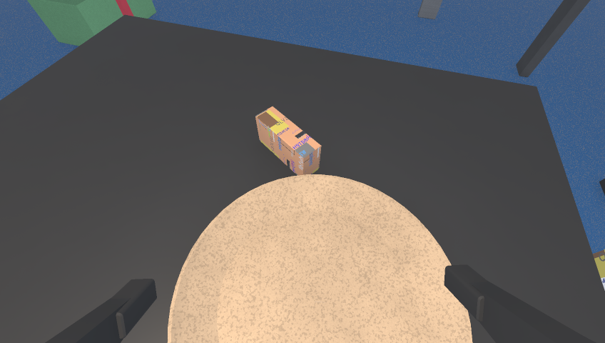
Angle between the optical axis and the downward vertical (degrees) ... 35
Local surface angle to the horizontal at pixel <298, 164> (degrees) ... 90
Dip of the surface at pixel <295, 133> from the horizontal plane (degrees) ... 0
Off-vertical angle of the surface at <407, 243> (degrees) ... 57
